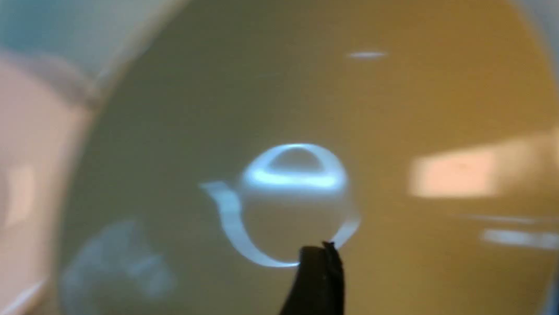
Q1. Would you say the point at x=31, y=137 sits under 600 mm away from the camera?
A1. yes

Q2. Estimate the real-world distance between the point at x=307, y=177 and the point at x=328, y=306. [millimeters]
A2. 147

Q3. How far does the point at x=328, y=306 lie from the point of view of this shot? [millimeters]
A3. 89

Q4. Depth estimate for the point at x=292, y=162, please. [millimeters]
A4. 234

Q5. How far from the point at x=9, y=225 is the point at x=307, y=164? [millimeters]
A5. 150

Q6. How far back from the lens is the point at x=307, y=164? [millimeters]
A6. 235

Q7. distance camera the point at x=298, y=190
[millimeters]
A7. 233

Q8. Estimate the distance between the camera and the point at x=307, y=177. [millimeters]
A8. 235

